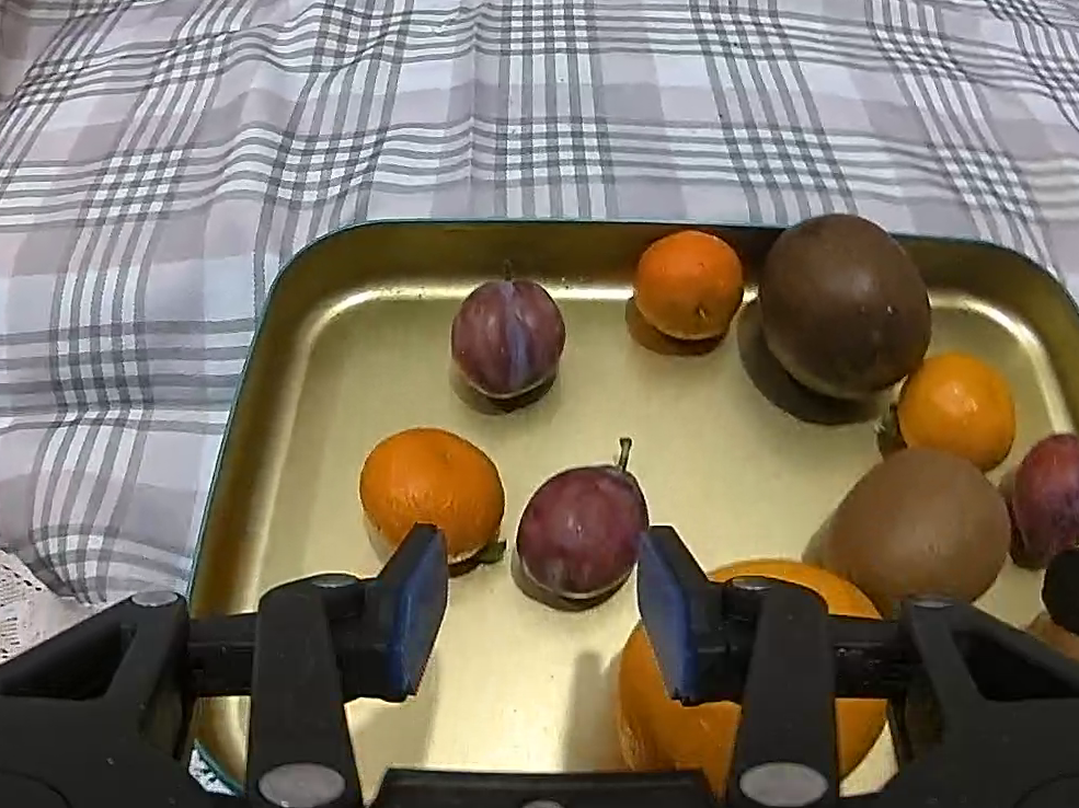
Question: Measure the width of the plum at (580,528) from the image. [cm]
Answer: 4.2cm

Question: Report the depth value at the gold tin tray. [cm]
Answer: 29.9cm

